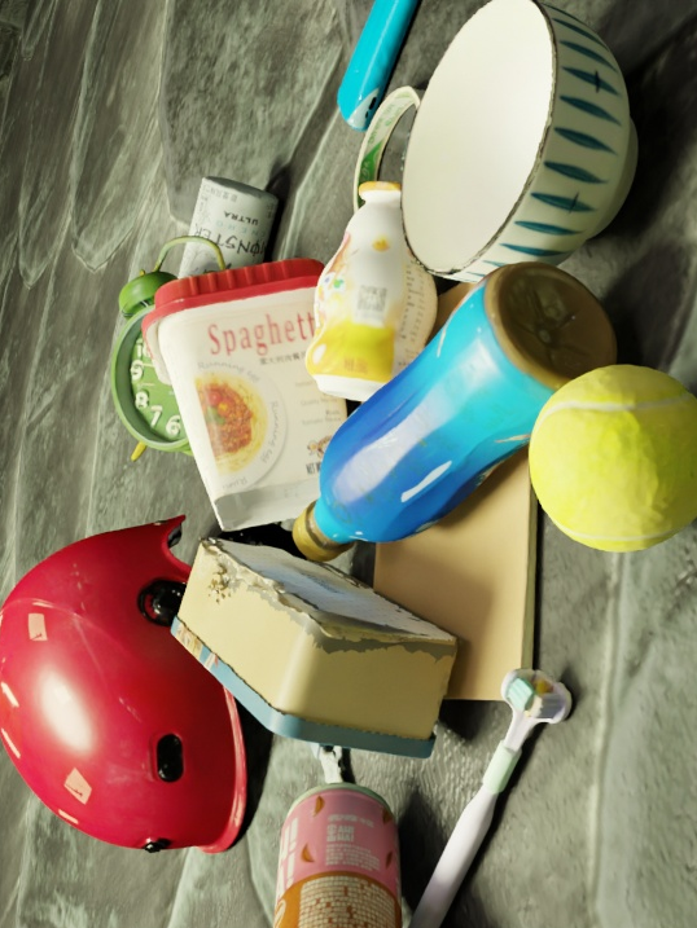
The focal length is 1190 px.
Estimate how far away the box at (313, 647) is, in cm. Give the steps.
Endpoints: (179, 607), (443, 698)
True span ≈ 13.6 cm
Span in the image = √((443 - 179)² + (698 - 607)²) = 279 px
Distance from the camera = focal length · true span / span in the image = 1190 · 13.6 / 279 = 58.0 cm
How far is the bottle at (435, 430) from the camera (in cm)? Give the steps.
Endpoints: (300, 550), (585, 286)
True span ≈ 17.5 cm
Span in the image = √((585 - 300)² + (550 - 286)²) = 388 px
Distance from the camera = focal length · true span / span in the image = 1190 · 17.5 / 388 = 53.7 cm
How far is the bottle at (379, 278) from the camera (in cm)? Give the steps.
Endpoints: (390, 182), (361, 402)
True span ≈ 11.3 cm
Span in the image = √((390 - 361)² + (402 - 182)²) = 222 px
Distance from the camera = focal length · true span / span in the image = 1190 · 11.3 / 222 = 60.6 cm
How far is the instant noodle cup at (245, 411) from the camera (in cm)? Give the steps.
Endpoints: (228, 269), (271, 523)
True span ≈ 14.6 cm
Span in the image = √((271 - 228)² + (523 - 269)²) = 258 px
Distance from the camera = focal length · true span / span in the image = 1190 · 14.6 / 258 = 67.3 cm
